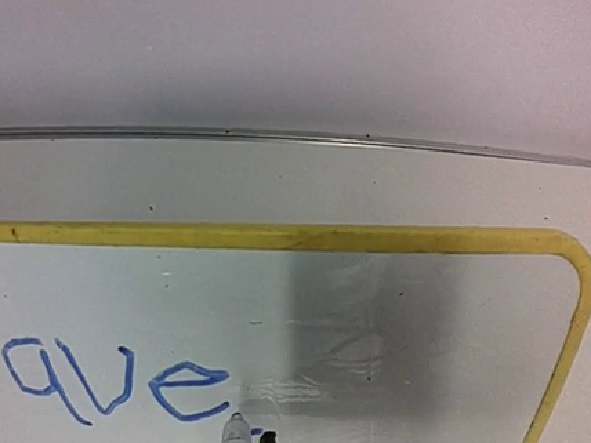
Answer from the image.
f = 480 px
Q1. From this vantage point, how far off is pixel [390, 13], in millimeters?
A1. 397mm

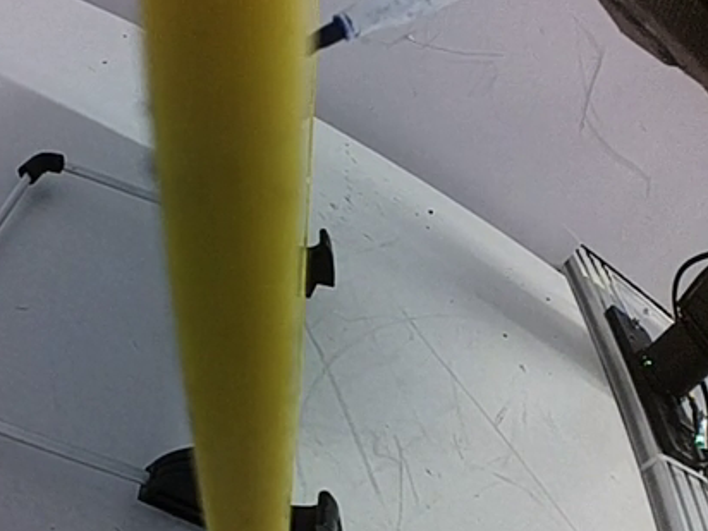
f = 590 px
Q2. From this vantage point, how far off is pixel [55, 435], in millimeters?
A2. 182mm

